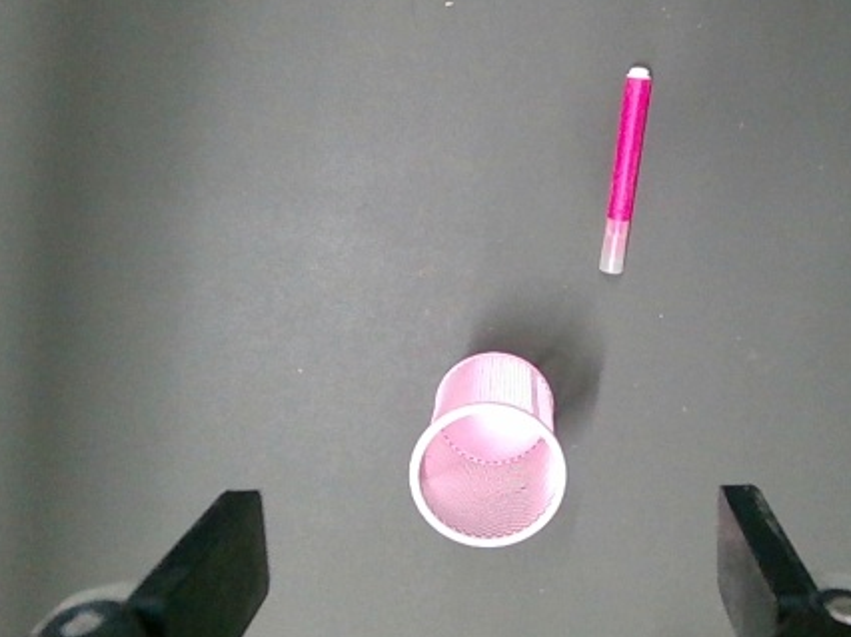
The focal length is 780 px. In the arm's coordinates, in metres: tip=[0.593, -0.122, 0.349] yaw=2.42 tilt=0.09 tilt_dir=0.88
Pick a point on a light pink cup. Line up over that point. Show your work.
Light pink cup: pixel (486, 468)
Where the gripper would land: (526, 242)
Error right in the image ≈ -0.031 m
Error up in the image ≈ -0.155 m
Image right, in the arm's axes = (cos(yaw), sin(yaw)) = (cos(2.42), sin(2.42)) = (-0.751, 0.661)
Image up, in the arm's axes = (-sin(yaw), cos(yaw)) = (-0.661, -0.751)
Move = error right × image right + error up × image up = -0.031 × (-0.751, 0.661) + (-0.155) × (-0.661, -0.751) = (0.126, 0.096) m
Target = tip + move = (0.593, -0.122) + (0.126, 0.096) = (0.719, -0.026) m
Distance to move = √(0.126² + 0.096²) = 0.158 m
Already lined up (within 0.02 m)? 0.158 ≥ 0.02, so no
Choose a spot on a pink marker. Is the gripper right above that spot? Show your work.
Pink marker: pixel (638, 88)
Where the gripper would land: (526, 242)
Error right in the image ≈ 0.074 m
Error up in the image ≈ 0.099 m
Image right, in the arm's axes = (cos(yaw), sin(yaw)) = (cos(2.42), sin(2.42)) = (-0.751, 0.661)
Image up, in the arm's axes = (-sin(yaw), cos(yaw)) = (-0.661, -0.751)
Move = error right × image right + error up × image up = 0.074 × (-0.751, 0.661) + 0.099 × (-0.661, -0.751) = (-0.121, -0.025) m
Target = tip + move = (0.593, -0.122) + (-0.121, -0.025) = (0.472, -0.147) m
Distance to move = √((-0.121)² + (-0.025)²) = 0.124 m
Lined up (within 0.02 m)? 0.124 ≥ 0.02, so no
